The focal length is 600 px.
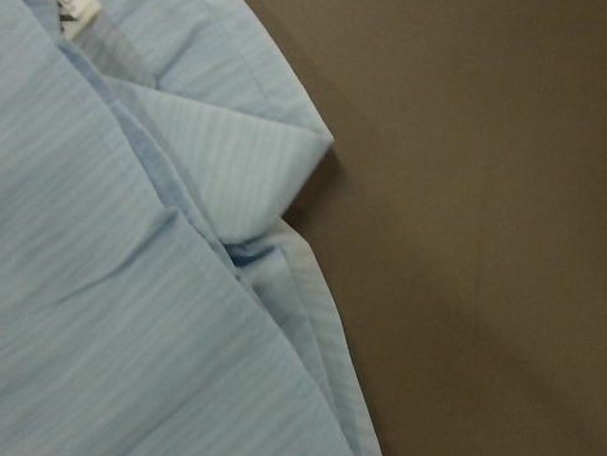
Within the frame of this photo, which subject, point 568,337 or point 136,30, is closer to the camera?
point 568,337

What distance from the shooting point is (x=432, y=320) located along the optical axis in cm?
20.4

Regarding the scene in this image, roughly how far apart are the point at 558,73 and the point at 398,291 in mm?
94

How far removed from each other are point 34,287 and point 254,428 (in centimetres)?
9.2

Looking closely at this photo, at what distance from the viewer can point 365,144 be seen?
0.693 ft

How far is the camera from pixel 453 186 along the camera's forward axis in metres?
0.206

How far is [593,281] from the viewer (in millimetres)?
198

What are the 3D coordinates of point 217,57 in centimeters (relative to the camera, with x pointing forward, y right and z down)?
(21.6, -3.1, -6.1)

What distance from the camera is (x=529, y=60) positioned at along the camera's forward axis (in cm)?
20.6

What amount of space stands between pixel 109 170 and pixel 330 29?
0.094 metres

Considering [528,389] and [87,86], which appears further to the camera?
[87,86]

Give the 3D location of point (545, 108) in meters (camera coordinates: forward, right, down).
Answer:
(0.204, 0.084, -0.042)

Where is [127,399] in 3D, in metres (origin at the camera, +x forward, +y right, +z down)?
(0.208, -0.059, 0.058)

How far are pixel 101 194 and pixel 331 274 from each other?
8.6 centimetres

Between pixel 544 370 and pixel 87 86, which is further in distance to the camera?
pixel 87 86

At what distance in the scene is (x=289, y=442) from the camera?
0.201 m

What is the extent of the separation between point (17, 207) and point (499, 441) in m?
0.187

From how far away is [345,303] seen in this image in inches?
8.20

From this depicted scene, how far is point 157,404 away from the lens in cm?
20.7

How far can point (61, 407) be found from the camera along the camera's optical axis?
21.1 cm

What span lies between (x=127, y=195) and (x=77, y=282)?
0.117 ft
